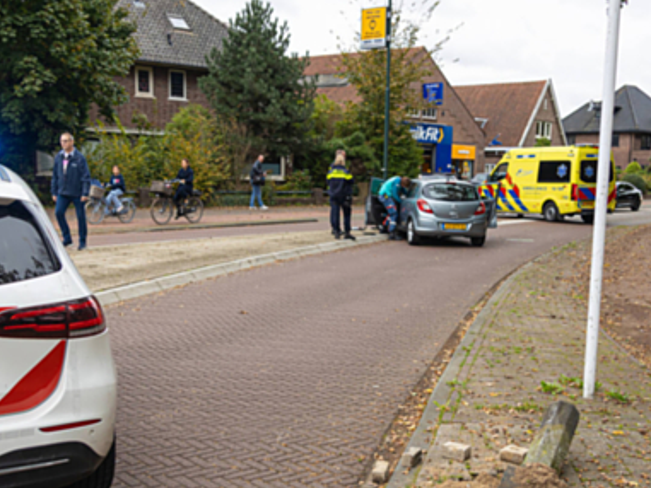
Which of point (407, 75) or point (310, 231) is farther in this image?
point (407, 75)

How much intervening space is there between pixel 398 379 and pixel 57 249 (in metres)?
3.58

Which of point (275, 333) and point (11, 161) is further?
point (11, 161)

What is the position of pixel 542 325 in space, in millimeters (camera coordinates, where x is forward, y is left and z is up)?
(8753, -2409, -900)

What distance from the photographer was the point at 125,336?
7909 millimetres

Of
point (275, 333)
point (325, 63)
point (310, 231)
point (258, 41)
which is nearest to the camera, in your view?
point (275, 333)

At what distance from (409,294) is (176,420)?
6357 millimetres

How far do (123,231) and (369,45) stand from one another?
908 centimetres

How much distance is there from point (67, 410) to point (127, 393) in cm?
265

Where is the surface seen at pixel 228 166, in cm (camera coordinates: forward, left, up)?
(3136, 369, 293)

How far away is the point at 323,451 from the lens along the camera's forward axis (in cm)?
474

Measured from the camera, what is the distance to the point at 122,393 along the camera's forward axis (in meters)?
5.87

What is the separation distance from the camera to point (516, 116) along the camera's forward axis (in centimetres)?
6715

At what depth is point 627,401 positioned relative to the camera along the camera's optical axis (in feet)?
18.3

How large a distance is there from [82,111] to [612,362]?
23.5 metres

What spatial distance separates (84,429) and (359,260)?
469 inches

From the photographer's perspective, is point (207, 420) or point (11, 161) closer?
point (207, 420)

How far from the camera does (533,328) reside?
8526mm

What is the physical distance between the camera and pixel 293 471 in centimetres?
439

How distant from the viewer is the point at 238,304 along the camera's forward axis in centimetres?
995

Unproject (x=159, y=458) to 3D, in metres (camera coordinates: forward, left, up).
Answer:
(4.57, 0.94, -1.22)

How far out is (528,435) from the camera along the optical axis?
4711 millimetres

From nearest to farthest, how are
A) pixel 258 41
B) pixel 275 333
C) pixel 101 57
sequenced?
pixel 275 333 → pixel 101 57 → pixel 258 41
